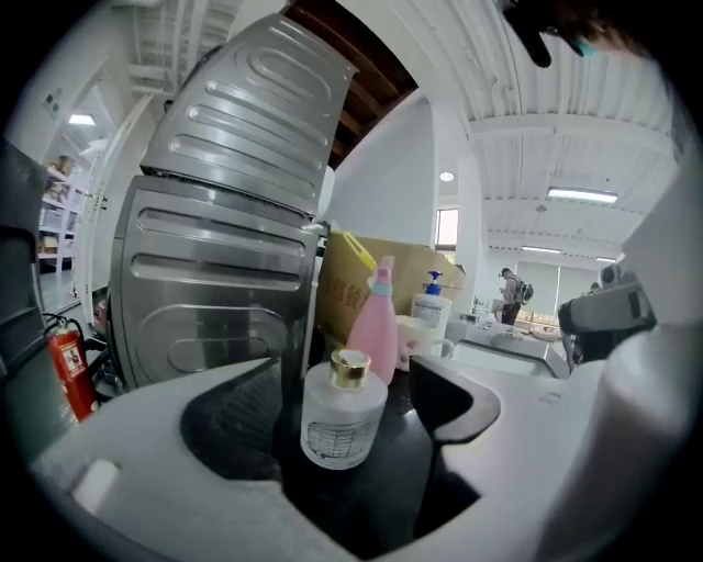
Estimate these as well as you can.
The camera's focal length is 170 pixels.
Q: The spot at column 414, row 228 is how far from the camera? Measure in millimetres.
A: 1127 mm or so.
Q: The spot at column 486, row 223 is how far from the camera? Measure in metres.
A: The camera is 3.73 m from the spot at column 486, row 223.
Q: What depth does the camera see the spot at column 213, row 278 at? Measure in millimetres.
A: Depth: 319 mm.
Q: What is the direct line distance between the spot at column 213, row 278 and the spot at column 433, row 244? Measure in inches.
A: About 47 in.
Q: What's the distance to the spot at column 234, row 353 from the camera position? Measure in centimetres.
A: It's roughly 36 cm from the lens.
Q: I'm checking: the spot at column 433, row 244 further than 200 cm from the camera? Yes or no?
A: No
